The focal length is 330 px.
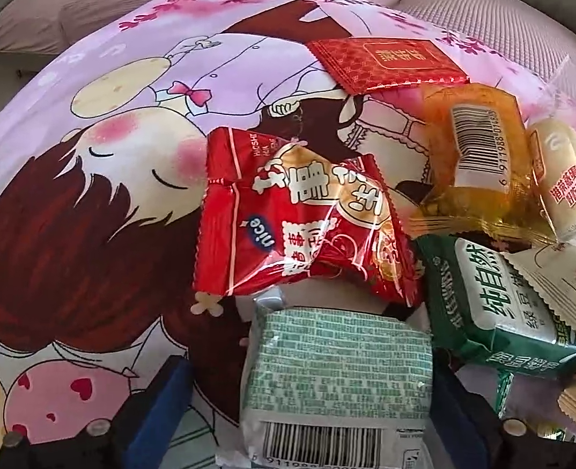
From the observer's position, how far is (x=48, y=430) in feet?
0.291

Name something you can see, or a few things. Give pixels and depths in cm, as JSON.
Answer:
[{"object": "green-and-white packet", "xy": [492, 306], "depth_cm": 8.5}, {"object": "flat red packet", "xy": [385, 62], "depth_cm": 19.3}, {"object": "orange packet", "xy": [475, 160], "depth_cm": 11.8}, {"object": "pale green barcoded packet", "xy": [336, 376], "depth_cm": 8.6}]

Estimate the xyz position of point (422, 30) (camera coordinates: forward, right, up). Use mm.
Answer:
(263, 128, 207)

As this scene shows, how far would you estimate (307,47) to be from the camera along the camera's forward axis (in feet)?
0.665

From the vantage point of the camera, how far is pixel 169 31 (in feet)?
0.724

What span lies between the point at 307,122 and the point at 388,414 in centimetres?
14.6

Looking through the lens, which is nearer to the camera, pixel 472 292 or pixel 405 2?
pixel 472 292

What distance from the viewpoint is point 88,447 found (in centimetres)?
5.7

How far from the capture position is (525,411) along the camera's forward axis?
0.316 ft

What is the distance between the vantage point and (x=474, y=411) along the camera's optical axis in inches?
2.67

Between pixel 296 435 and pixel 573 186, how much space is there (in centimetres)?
13.6

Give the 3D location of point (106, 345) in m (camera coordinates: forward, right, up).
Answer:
(0.111, -0.072, -0.042)

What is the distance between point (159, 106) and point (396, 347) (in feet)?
0.561

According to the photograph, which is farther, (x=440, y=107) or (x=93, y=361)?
(x=440, y=107)

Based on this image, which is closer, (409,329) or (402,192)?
(409,329)

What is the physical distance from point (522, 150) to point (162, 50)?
0.760 ft

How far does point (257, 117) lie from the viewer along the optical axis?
17.1 centimetres

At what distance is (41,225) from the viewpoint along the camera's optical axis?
0.435ft
